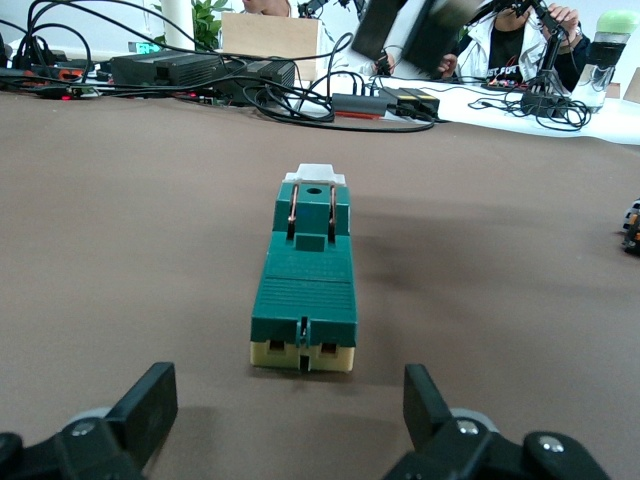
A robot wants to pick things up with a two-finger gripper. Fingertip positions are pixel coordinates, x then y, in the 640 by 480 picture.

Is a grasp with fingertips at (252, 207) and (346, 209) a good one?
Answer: No

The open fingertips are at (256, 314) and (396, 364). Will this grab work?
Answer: No

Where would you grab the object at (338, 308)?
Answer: [[250, 257], [368, 264]]

